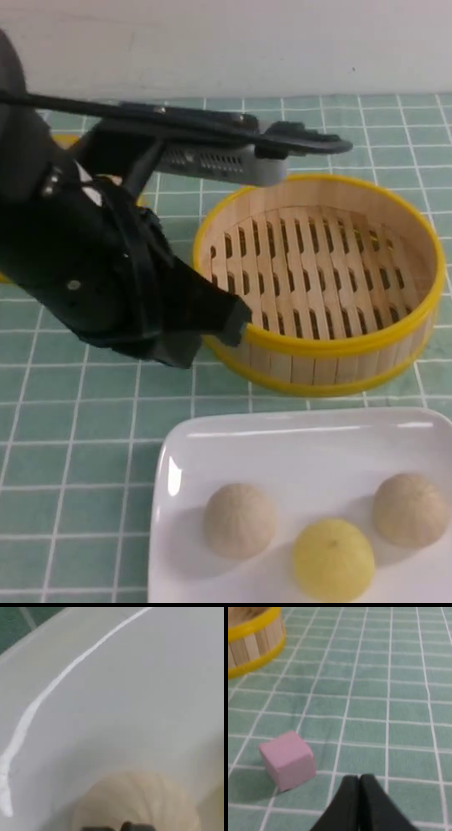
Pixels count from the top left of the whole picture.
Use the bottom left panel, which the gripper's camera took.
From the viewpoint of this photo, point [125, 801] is 246 millimetres away.
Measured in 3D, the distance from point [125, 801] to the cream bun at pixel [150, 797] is 11 millimetres.
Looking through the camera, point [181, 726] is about 281 millimetres away.
